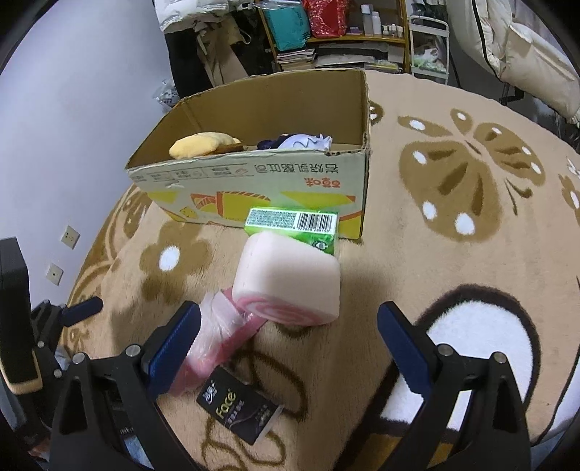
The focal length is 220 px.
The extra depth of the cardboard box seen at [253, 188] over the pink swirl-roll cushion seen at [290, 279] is 2.6 cm.
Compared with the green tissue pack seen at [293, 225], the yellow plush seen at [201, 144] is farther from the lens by 4.4 cm.
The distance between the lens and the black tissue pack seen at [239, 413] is 13.1 cm.
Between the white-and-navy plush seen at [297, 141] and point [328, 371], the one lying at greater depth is the white-and-navy plush seen at [297, 141].
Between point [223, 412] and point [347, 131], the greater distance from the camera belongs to point [347, 131].
